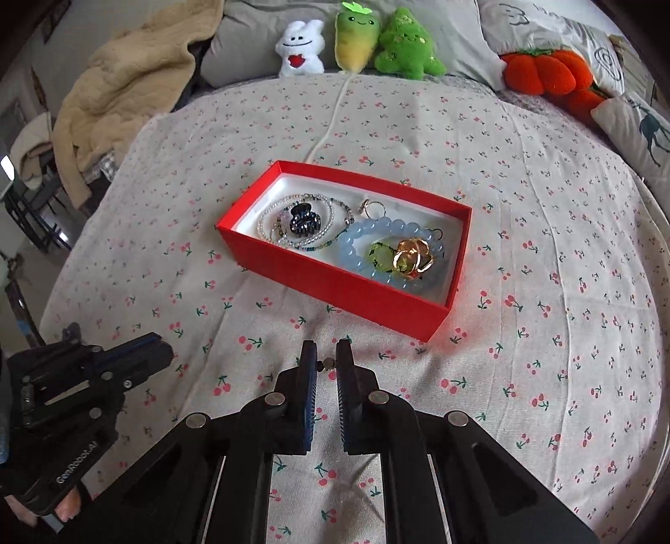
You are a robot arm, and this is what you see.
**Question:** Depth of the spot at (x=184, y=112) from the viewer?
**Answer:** It's 446 mm away.

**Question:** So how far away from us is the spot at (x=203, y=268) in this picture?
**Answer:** About 234 mm.

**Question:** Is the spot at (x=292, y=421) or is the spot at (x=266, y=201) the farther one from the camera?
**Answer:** I think the spot at (x=266, y=201).

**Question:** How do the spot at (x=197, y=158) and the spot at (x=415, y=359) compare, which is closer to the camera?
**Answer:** Going with the spot at (x=415, y=359).

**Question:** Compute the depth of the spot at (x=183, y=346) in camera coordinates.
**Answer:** Roughly 196 mm.

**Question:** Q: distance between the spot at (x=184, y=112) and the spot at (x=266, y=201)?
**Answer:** Estimated: 493 mm.

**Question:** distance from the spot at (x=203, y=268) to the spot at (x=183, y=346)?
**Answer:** Roughly 80 mm in a straight line.

